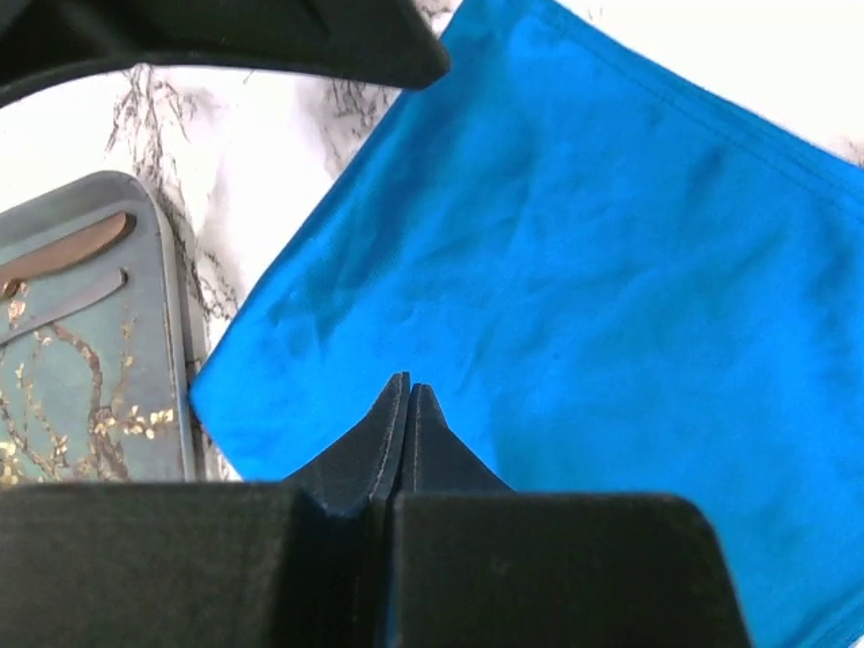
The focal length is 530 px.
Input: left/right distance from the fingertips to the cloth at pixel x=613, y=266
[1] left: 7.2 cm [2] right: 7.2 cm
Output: 2
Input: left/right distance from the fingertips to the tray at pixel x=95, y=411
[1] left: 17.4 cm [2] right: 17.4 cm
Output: 1
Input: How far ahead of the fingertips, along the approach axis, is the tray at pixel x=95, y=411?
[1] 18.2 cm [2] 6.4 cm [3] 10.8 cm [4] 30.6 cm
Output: 2
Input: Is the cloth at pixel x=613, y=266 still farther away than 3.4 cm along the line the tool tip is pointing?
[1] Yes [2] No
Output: 1
